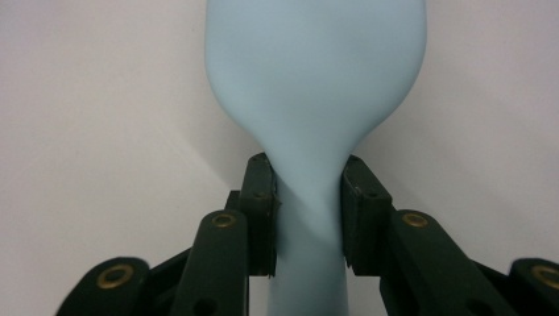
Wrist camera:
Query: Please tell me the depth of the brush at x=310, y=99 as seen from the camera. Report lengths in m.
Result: 0.079 m
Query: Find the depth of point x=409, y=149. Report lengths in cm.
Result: 13.6 cm
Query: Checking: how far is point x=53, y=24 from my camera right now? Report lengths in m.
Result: 0.172 m
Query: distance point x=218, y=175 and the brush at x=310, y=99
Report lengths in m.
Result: 0.080 m
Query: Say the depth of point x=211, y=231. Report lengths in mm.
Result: 65 mm
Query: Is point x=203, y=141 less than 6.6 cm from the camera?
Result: No
